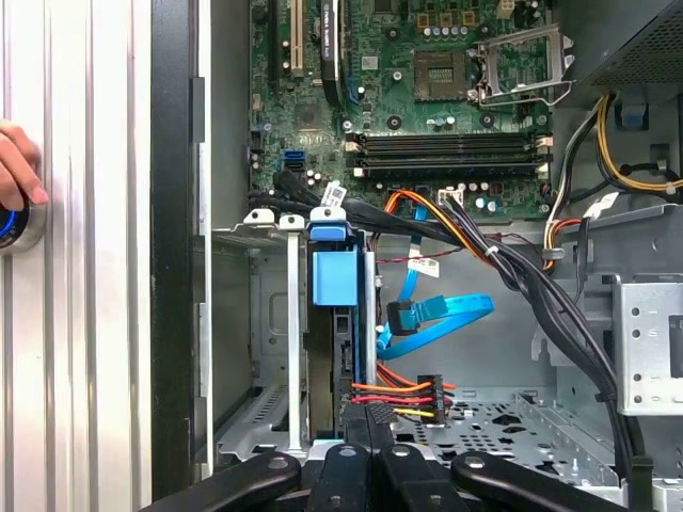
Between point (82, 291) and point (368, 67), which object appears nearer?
point (368, 67)

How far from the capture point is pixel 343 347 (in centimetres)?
21.0

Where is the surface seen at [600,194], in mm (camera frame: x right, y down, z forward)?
(213, -54, 342)

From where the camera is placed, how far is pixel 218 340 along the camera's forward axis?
268 millimetres

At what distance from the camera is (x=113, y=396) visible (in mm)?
376

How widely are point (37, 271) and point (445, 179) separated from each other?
371 mm

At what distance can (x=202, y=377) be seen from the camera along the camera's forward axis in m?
0.198

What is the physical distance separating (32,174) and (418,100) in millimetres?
334

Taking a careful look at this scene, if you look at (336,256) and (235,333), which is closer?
(336,256)

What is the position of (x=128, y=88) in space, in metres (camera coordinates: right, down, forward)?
(-0.192, -0.158, 0.382)

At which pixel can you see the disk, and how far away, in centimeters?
(335,272), 20.6 centimeters

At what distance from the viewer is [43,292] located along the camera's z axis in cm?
38.2

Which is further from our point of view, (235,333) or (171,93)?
(235,333)

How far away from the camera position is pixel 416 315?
24.9cm

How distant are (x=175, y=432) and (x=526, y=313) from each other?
0.932 feet

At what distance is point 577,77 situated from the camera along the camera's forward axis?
308 millimetres

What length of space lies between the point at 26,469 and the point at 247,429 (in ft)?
0.926

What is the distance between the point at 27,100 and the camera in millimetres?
388
